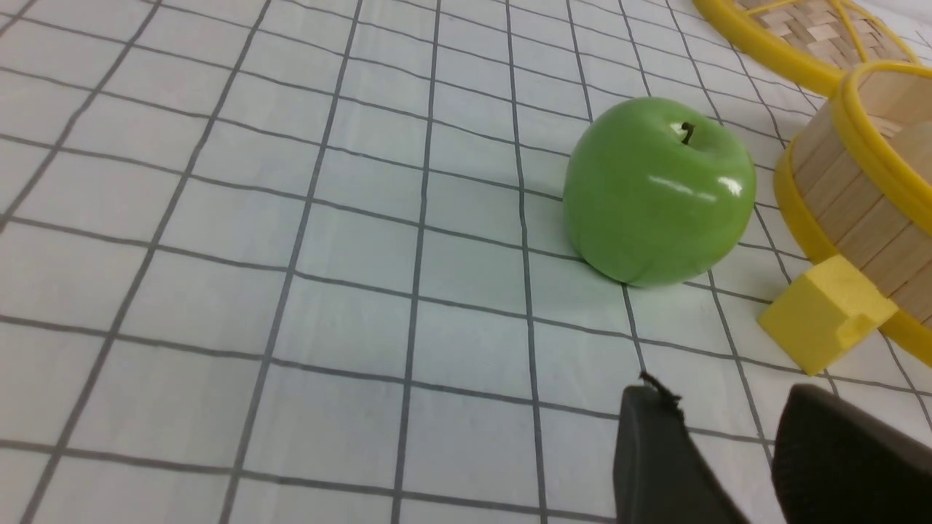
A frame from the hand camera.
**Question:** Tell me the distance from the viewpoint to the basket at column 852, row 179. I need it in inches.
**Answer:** 13.2

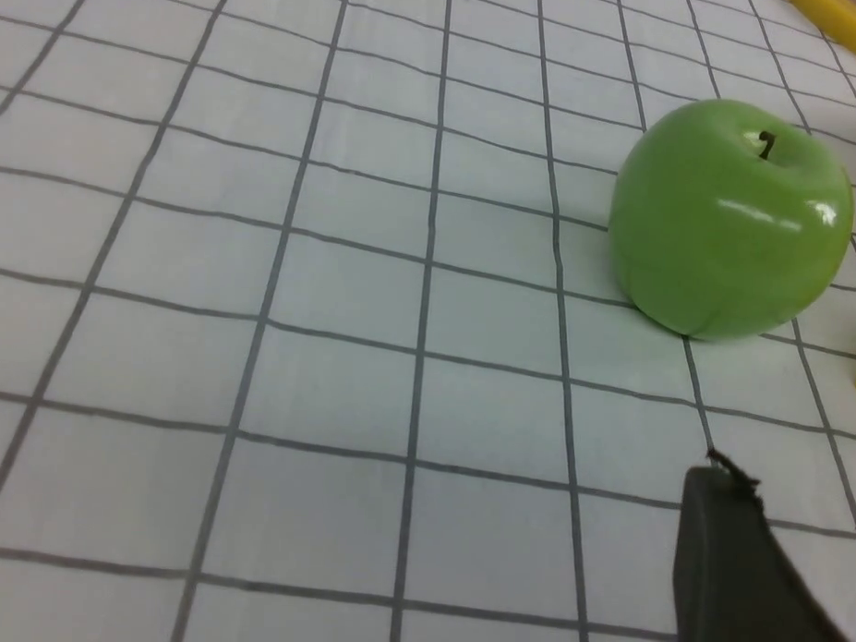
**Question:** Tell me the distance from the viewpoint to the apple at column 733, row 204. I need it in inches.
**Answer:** 9.9

